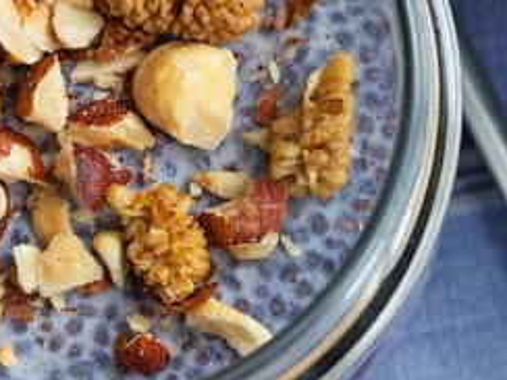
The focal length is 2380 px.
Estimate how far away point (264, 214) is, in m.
0.324
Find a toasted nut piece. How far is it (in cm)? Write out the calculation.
Location: (188, 92)
Endpoints: (154, 48), (221, 142)
Apparent span = √((221 - 154)² + (142 - 48)²) = 115 px
Physical span ≈ 1.6 cm
Distance from the camera = focal length · physical span / apparent span = 2380 · 1.6 / 115 = 33.1 cm
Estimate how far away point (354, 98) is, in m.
0.334
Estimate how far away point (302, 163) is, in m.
0.325
